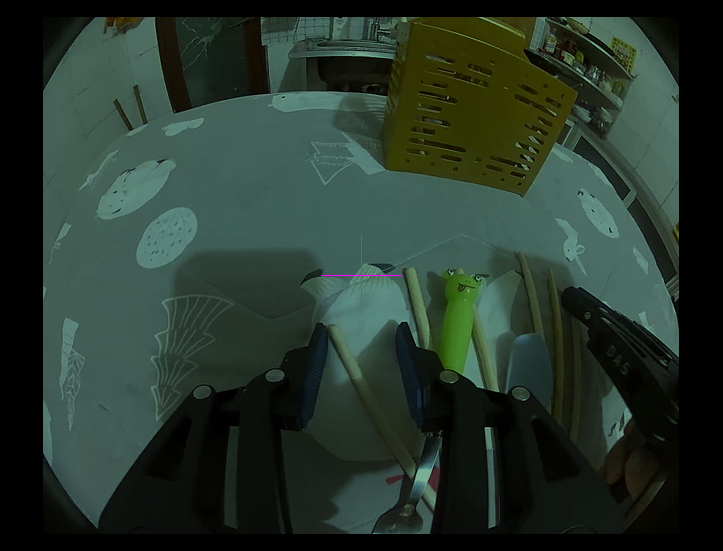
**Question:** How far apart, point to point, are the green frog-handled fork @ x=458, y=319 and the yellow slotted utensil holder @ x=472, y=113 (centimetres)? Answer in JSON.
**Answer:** {"answer_cm": 14.9}

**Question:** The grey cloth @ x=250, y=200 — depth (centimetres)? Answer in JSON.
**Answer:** {"answer_cm": 16.3}

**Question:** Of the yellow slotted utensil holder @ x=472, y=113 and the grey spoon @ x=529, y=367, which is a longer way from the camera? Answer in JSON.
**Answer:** {"answer": "yellow slotted utensil holder"}

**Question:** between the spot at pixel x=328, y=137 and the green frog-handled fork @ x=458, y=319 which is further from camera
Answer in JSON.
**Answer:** {"answer": "spot at pixel x=328, y=137"}

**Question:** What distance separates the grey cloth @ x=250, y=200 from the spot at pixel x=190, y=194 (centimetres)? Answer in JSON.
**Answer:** {"answer_cm": 6.4}

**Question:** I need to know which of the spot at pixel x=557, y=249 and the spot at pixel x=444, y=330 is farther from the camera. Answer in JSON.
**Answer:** {"answer": "spot at pixel x=557, y=249"}

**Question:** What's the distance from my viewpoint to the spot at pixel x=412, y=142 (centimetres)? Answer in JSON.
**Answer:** {"answer_cm": 17.3}

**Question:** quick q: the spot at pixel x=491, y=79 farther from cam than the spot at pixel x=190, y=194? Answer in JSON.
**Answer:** {"answer": false}

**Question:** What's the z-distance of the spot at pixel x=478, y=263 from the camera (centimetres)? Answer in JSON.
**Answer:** {"answer_cm": 15.1}

